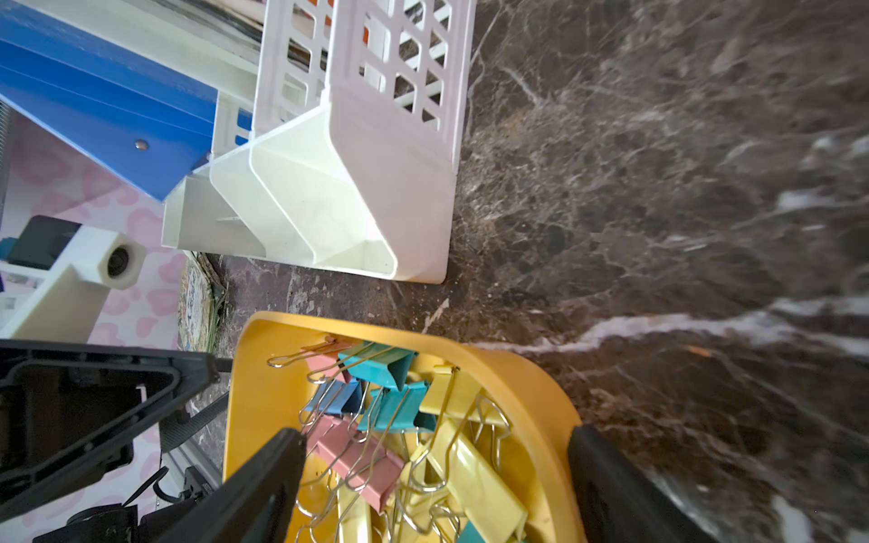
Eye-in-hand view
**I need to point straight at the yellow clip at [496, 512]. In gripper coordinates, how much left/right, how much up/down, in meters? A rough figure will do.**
0.03m right, 0.06m down

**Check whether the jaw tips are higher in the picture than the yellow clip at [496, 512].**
yes

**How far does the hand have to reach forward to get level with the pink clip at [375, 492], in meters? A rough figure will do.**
0.04m

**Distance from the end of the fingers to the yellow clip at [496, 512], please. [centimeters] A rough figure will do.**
6cm

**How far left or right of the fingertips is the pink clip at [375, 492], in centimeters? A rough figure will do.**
3cm left

